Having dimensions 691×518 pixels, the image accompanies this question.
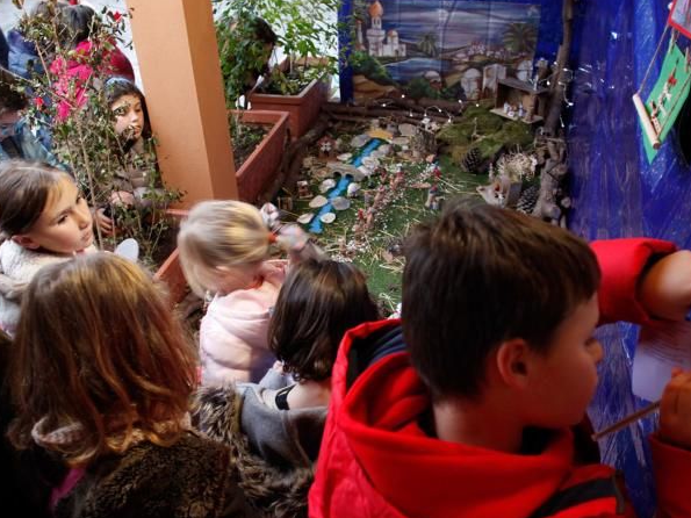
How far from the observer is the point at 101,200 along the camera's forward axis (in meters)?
3.44

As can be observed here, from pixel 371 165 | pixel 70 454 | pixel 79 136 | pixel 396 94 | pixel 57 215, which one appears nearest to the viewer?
pixel 70 454

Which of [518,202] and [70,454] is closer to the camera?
[70,454]

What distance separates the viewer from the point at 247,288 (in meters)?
2.35

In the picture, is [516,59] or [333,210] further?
[516,59]

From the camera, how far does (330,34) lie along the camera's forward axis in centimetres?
570

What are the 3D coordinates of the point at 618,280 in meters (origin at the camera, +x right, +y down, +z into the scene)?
(0.46, 0.04, 1.06)

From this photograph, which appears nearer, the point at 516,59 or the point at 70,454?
the point at 70,454

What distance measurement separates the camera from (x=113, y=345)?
1293mm

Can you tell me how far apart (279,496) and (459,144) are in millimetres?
4158

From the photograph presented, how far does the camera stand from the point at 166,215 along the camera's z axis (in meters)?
3.82

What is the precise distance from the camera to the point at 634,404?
1.59 meters

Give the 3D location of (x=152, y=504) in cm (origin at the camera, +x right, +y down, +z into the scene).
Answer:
(-38, 48, 121)

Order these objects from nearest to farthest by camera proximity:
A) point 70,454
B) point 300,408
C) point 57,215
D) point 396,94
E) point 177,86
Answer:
1. point 70,454
2. point 300,408
3. point 57,215
4. point 177,86
5. point 396,94

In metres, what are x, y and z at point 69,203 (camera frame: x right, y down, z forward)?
(-0.98, -0.19, 2.22)

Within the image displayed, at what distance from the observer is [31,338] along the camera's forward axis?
4.17 feet

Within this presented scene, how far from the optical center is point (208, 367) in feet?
7.62

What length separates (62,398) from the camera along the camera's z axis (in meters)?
1.24

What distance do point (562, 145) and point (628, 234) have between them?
7.97 feet

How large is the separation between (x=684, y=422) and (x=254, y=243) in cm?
163

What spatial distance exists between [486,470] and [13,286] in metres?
1.89

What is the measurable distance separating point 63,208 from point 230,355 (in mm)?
785

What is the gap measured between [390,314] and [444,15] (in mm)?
3547
